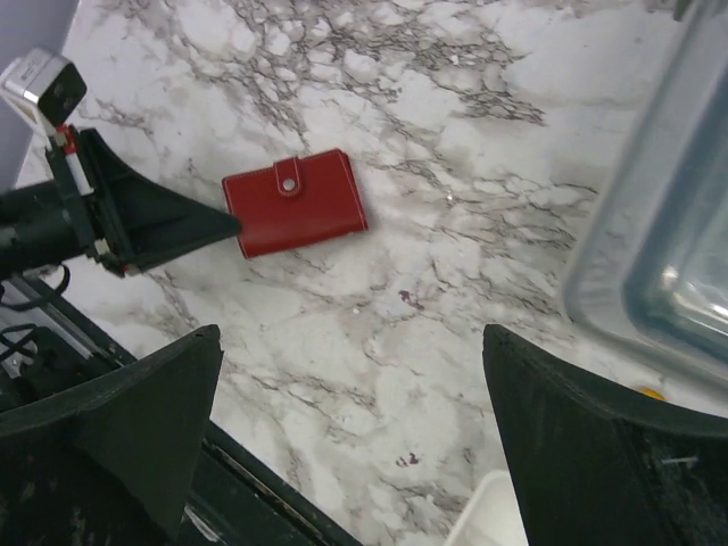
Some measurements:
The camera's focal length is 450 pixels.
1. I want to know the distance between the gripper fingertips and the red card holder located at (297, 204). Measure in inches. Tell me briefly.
Roughly 9.3 in.
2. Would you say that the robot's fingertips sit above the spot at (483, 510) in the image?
Yes.
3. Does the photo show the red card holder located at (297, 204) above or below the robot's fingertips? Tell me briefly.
The red card holder located at (297, 204) appears above the robot's fingertips in the photo.
